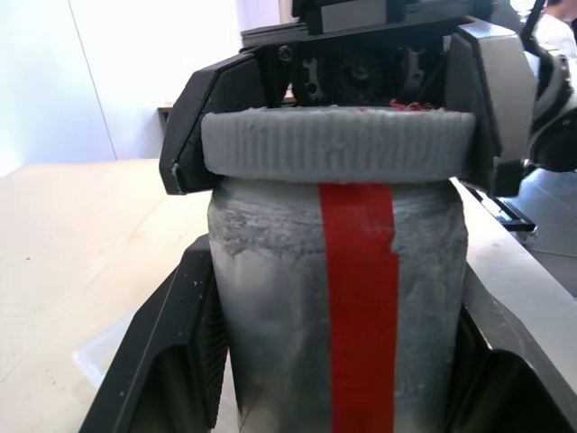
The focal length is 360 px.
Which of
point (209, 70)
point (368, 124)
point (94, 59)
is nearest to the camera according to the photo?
point (368, 124)

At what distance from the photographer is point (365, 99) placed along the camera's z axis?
122 millimetres

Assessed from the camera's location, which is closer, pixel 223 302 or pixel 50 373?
pixel 223 302

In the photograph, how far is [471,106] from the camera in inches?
2.70

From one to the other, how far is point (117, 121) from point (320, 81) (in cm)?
89.0

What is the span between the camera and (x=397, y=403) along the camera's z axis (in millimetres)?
61

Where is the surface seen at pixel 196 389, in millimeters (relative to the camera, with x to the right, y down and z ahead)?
(-16, 31, 63)

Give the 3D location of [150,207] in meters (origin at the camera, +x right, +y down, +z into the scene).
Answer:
(-0.171, -0.013, 0.440)

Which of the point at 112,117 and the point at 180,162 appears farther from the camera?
the point at 112,117

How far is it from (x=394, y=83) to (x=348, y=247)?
8.2 cm

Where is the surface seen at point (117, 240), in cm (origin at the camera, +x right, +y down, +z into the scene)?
(-17.9, 2.4, 37.2)

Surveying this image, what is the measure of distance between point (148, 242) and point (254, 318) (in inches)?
13.13

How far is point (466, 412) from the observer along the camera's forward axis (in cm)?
6.3

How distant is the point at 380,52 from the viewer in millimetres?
111

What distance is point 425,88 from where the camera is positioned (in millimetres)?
113

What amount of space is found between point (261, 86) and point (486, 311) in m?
0.089

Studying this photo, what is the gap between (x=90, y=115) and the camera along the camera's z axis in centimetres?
81.3

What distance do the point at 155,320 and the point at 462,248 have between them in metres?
0.056

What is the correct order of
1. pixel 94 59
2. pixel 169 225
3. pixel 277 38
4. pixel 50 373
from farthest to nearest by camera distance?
pixel 94 59 → pixel 169 225 → pixel 50 373 → pixel 277 38

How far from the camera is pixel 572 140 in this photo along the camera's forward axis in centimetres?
25.6

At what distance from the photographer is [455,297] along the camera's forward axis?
0.061m

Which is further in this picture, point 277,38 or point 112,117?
point 112,117

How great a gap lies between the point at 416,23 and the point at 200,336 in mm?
99
